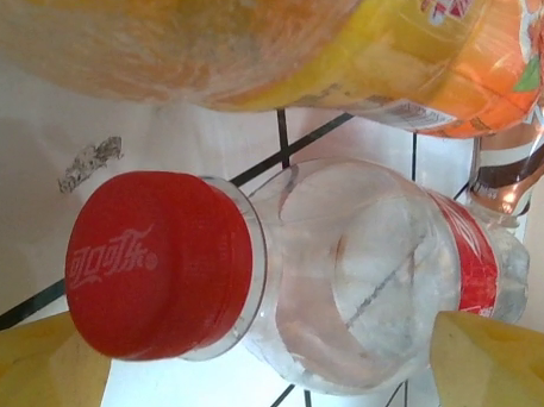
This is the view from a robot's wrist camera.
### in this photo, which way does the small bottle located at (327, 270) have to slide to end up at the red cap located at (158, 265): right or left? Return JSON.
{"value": "left"}

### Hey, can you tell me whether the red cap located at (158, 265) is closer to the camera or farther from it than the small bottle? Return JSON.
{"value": "closer"}

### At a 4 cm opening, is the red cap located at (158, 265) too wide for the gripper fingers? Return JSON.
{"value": false}

